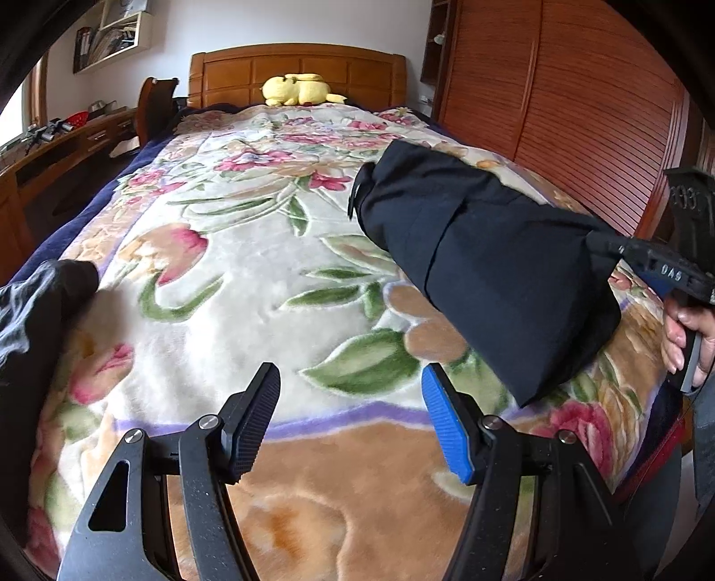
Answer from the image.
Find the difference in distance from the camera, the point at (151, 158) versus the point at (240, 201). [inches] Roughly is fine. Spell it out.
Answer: nine inches
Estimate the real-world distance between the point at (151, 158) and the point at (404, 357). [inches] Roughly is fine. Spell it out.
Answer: thirty-nine inches
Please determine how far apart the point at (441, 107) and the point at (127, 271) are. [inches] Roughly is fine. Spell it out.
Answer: seventy inches
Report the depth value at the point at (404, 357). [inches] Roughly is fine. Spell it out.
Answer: nine inches
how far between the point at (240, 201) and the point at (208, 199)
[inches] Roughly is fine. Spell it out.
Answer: three inches
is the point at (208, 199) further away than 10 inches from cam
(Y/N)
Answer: Y
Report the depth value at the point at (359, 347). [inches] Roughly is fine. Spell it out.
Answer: nine inches
